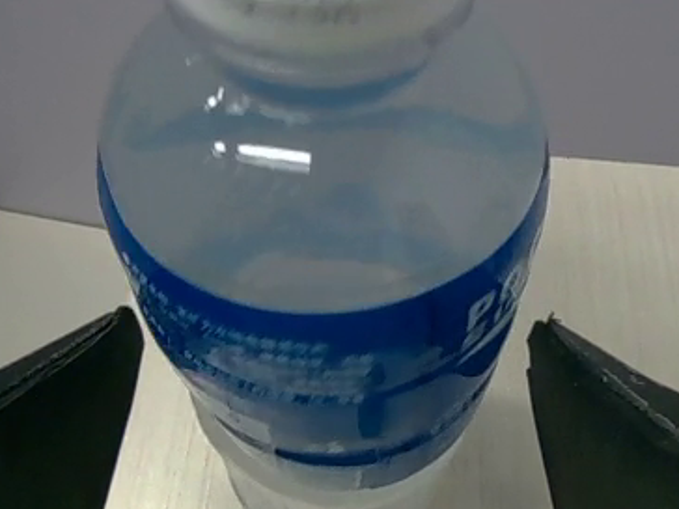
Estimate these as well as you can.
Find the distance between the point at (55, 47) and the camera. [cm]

49.9 cm

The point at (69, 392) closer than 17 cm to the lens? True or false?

true

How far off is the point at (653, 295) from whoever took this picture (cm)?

26.5 cm

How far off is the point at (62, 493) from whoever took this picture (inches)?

4.5 in

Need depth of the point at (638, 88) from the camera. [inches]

16.7 in

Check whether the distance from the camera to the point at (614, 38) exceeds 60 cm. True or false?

false

